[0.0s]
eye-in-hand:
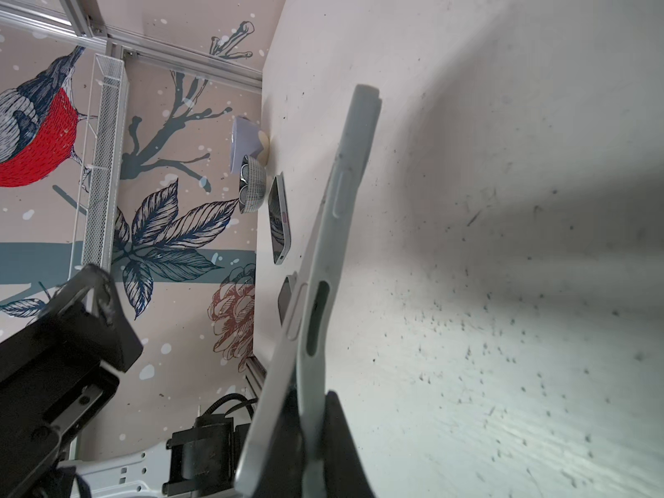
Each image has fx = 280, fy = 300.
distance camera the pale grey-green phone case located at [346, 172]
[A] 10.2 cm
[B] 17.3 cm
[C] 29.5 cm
[A] 10.2 cm
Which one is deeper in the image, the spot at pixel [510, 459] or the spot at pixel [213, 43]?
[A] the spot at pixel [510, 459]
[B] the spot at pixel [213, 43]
[B] the spot at pixel [213, 43]
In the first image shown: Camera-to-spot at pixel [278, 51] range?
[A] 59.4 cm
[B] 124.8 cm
[A] 59.4 cm
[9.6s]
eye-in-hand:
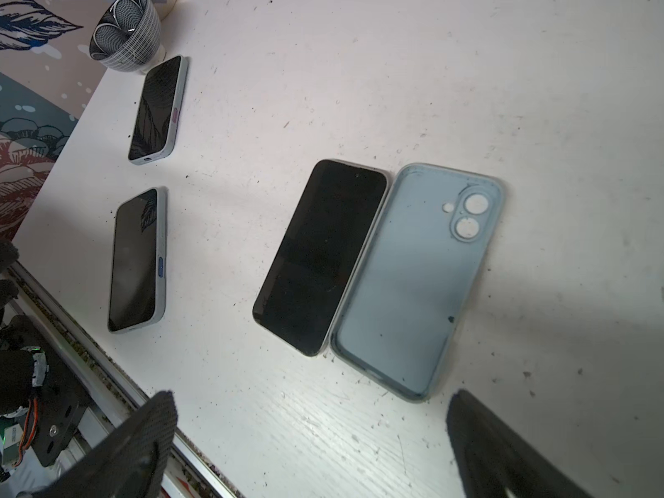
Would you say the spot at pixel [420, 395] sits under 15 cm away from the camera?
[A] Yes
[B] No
[B] No
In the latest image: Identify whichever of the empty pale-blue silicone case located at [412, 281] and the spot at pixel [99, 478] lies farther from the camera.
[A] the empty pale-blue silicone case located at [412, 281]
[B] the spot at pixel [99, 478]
[A] the empty pale-blue silicone case located at [412, 281]
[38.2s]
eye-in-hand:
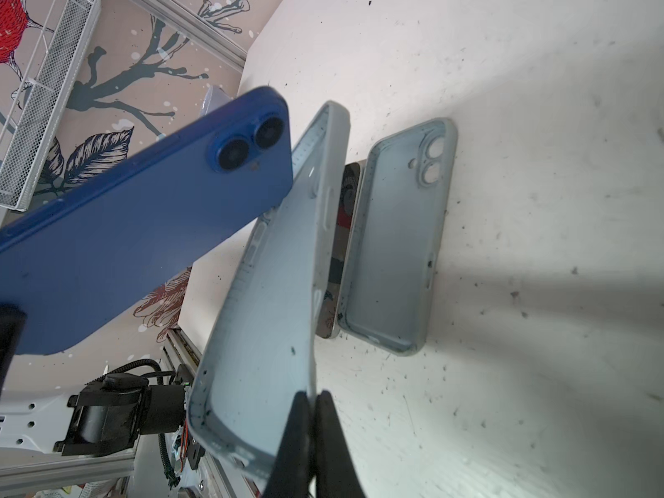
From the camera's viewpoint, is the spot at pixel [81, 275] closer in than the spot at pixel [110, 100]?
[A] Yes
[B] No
[A] Yes
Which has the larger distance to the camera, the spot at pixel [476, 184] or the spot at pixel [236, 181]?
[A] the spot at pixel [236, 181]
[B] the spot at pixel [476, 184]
[B] the spot at pixel [476, 184]
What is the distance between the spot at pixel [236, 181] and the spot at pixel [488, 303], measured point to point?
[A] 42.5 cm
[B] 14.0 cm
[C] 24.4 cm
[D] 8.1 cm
[B] 14.0 cm
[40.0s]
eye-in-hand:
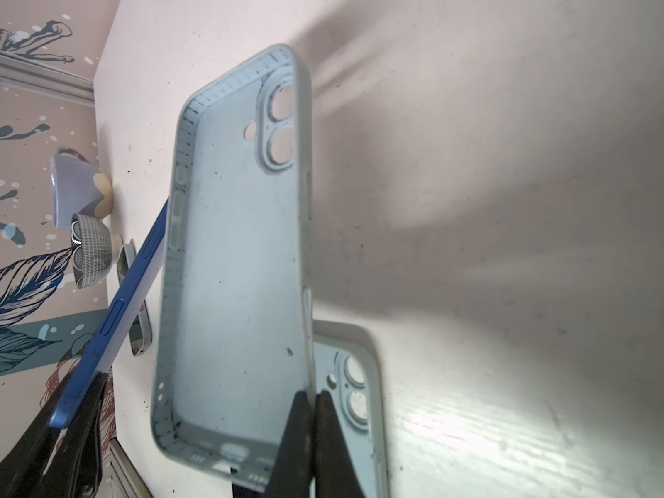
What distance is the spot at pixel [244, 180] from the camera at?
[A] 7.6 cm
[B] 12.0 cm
[B] 12.0 cm
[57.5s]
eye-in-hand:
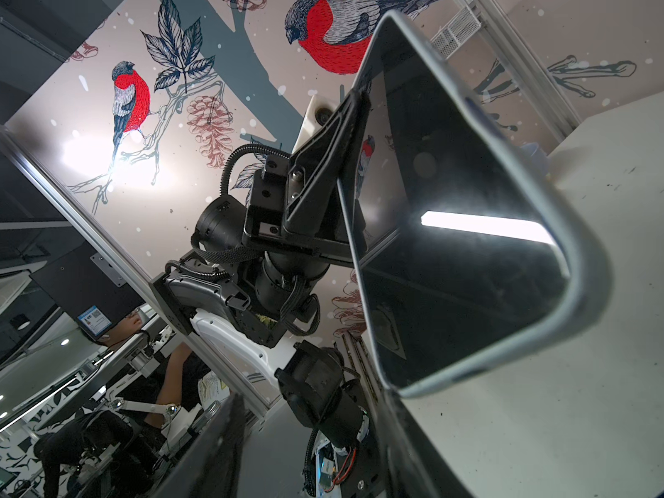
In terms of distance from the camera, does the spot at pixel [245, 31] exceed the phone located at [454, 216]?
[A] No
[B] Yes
[B] Yes
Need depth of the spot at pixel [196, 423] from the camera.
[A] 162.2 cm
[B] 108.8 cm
[B] 108.8 cm
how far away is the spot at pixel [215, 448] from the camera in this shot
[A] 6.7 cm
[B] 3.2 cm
[A] 6.7 cm
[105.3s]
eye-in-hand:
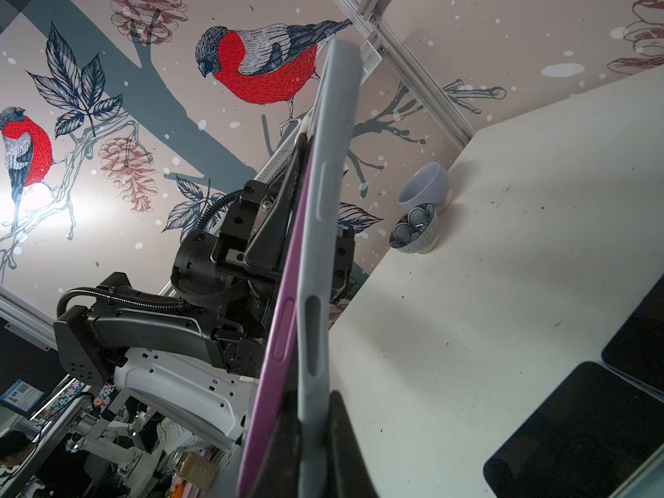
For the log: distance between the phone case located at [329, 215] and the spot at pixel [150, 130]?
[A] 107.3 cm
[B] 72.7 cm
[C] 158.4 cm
[B] 72.7 cm
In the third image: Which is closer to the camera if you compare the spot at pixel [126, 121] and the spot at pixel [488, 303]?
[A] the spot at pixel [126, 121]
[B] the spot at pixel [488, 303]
[B] the spot at pixel [488, 303]
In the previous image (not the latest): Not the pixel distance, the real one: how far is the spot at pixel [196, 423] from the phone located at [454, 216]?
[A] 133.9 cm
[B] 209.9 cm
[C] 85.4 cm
[A] 133.9 cm
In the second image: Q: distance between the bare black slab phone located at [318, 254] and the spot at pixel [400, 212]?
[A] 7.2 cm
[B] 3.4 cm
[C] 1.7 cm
[A] 7.2 cm
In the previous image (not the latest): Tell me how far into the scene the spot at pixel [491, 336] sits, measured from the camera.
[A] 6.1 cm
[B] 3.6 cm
[A] 6.1 cm
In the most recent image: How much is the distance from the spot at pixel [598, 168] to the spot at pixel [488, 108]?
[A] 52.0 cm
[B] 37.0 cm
[B] 37.0 cm
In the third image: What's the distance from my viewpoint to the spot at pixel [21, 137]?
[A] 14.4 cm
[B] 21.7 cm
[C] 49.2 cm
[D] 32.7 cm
[C] 49.2 cm
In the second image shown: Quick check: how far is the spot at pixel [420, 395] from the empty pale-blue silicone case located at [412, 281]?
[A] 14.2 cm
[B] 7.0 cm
[B] 7.0 cm
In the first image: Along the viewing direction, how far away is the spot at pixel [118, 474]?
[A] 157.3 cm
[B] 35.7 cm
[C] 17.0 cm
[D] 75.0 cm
[B] 35.7 cm
